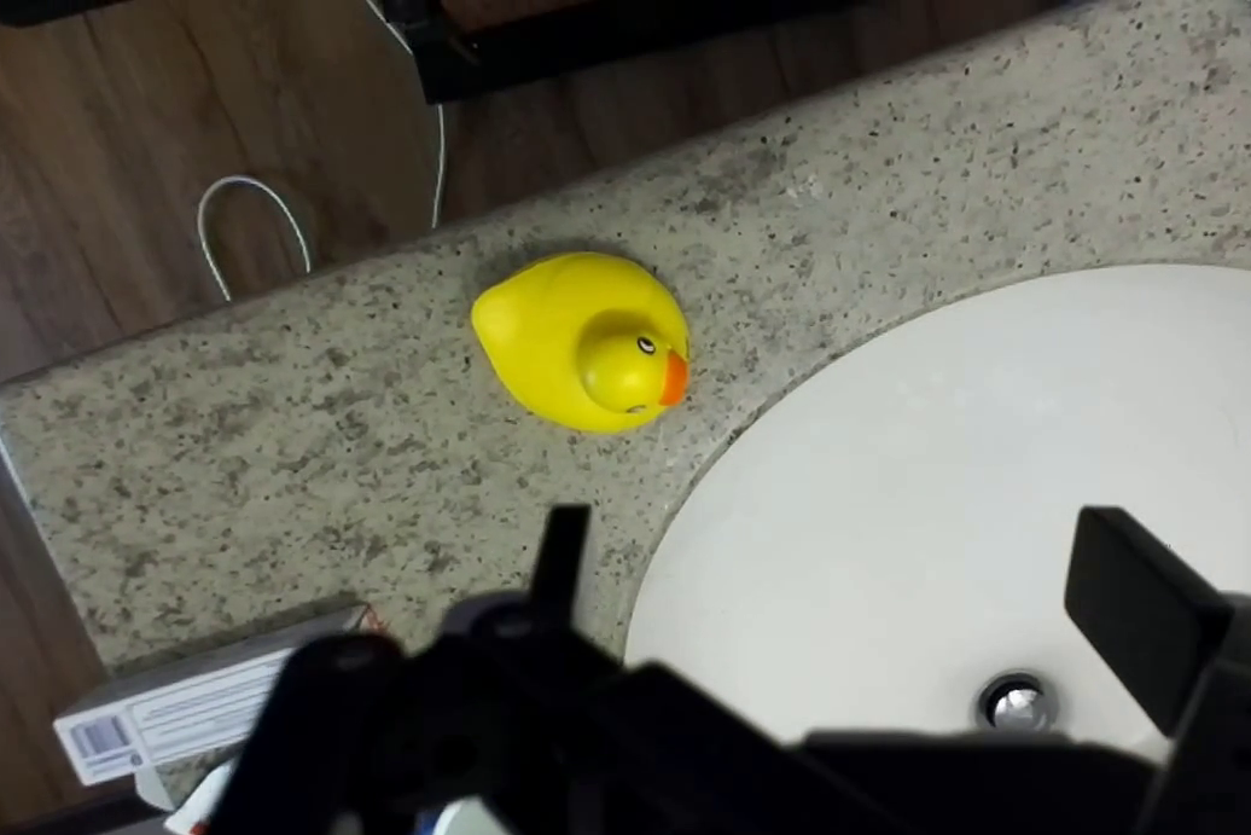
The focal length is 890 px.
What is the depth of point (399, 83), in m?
1.155
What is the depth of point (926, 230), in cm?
37.6
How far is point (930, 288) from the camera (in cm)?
38.1
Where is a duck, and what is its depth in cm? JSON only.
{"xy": [542, 343], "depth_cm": 35.2}
